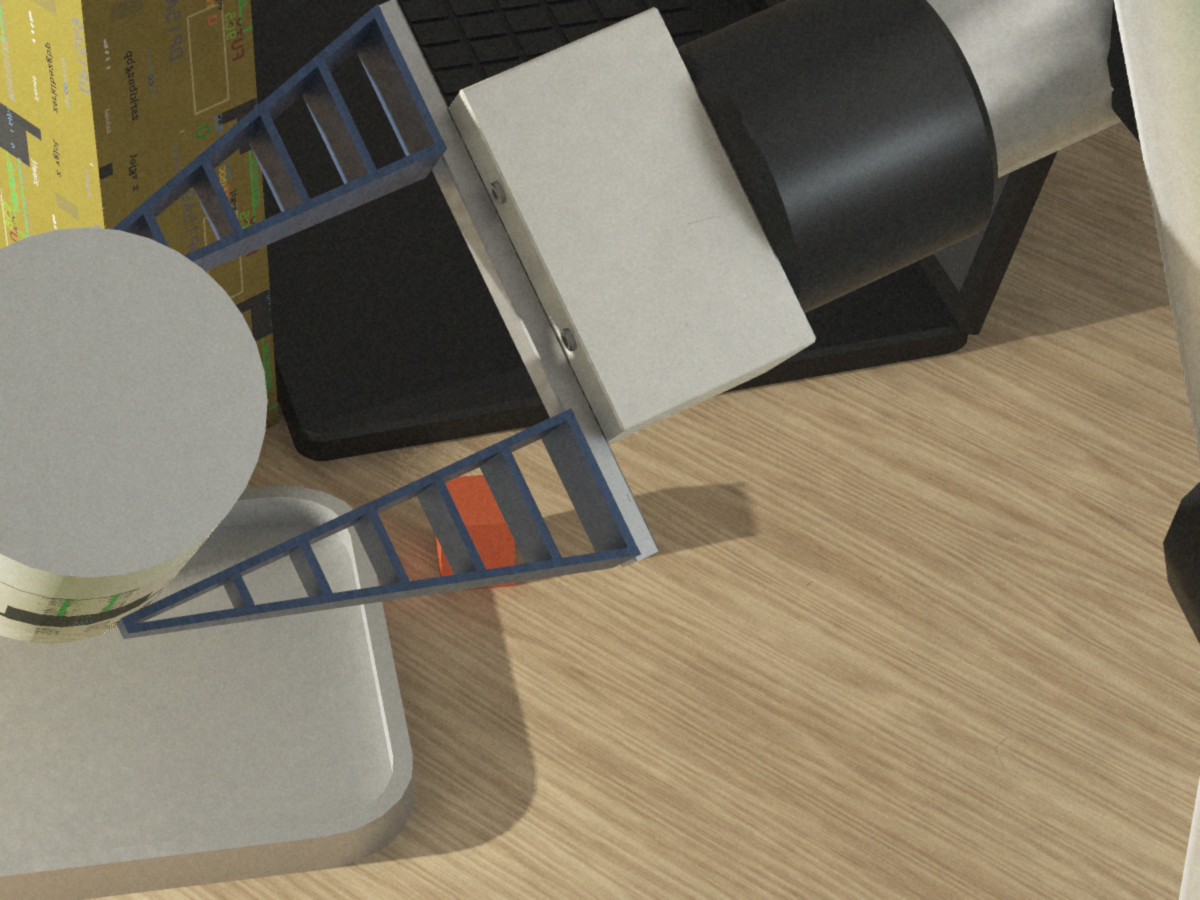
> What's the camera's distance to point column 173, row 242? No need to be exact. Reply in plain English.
The distance from the camera to point column 173, row 242 comes out to 1.02 m.
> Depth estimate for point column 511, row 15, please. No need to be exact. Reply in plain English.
The estimated depth of point column 511, row 15 from the camera is 1.29 m.
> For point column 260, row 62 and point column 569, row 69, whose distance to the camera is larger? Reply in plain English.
When point column 260, row 62 and point column 569, row 69 are compared by camera distance, the farther is point column 260, row 62.
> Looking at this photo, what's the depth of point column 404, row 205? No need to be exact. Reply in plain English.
The distance from the camera to point column 404, row 205 comes out to 1.18 m.
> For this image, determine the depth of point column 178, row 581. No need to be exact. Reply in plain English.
Point column 178, row 581 sits 1.02 m from the camera.
